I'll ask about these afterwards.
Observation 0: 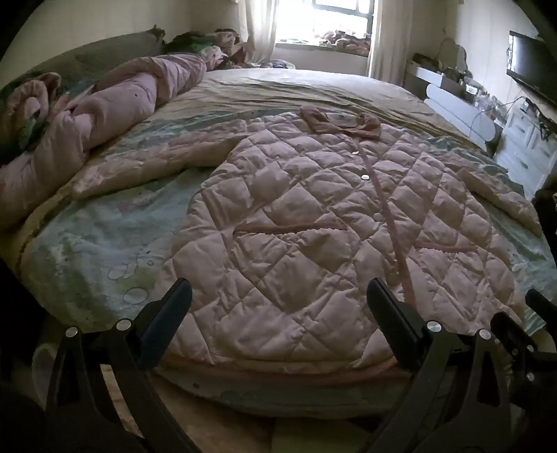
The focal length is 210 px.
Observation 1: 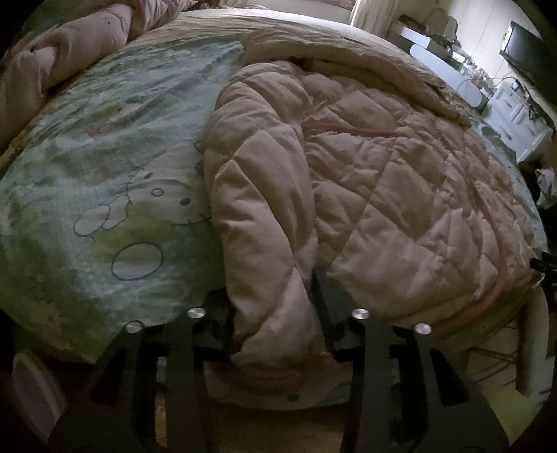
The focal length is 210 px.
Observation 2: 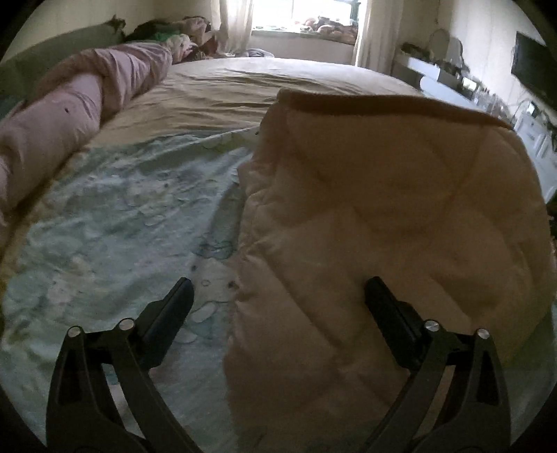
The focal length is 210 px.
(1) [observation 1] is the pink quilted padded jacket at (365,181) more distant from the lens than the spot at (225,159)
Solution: Yes
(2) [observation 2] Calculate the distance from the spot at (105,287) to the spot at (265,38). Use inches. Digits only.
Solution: 104.7
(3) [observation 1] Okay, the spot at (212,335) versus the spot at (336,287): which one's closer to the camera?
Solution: spot at (212,335)
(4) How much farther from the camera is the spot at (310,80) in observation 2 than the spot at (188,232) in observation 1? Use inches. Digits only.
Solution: 20.9
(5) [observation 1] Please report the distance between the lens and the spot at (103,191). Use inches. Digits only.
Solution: 5.2
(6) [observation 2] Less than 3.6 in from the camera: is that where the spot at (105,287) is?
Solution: No
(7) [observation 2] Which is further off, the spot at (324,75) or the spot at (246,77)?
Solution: spot at (324,75)
